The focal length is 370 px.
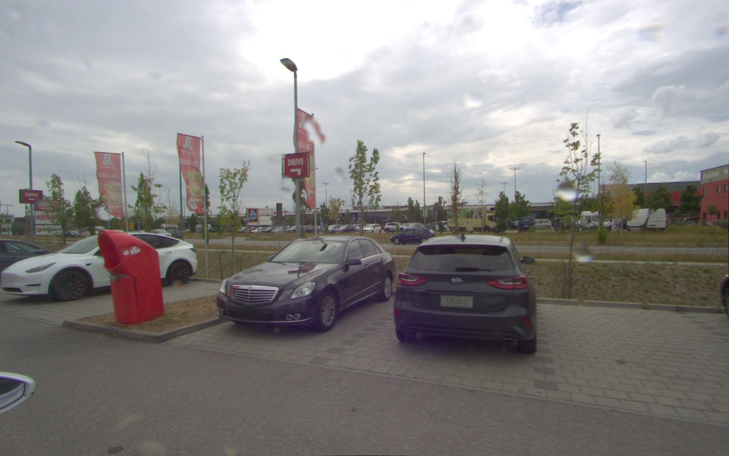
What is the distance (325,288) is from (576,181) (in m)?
9.73

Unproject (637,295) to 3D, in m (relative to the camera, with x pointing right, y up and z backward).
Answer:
(9.32, -1.98, -12.76)

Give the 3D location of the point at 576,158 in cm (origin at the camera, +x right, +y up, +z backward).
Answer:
(672, 232, -1182)

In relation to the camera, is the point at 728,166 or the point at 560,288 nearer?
the point at 560,288

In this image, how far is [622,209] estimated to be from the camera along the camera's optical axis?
35400 mm

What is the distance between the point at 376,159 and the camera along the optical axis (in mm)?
13565

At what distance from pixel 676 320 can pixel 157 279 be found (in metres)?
8.96

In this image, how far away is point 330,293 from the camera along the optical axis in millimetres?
5746

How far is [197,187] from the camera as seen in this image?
19.7 metres

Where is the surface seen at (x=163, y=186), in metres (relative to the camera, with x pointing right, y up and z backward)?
(-11.56, 2.67, -21.42)

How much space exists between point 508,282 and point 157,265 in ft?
18.1

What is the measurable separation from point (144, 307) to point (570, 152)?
39.5 ft

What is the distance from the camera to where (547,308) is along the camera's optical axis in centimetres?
748

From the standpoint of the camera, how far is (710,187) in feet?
247

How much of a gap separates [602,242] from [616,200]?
8.15 metres

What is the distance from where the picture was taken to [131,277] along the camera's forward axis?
5934 mm

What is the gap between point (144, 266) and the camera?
20.0 feet

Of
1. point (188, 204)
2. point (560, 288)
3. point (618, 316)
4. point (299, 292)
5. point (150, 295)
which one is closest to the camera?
point (299, 292)

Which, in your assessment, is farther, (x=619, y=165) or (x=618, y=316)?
(x=619, y=165)

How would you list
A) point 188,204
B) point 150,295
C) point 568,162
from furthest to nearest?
1. point 188,204
2. point 568,162
3. point 150,295

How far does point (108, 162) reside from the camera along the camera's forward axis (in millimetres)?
23316

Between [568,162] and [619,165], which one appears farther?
[619,165]

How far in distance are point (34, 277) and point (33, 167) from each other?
570 inches
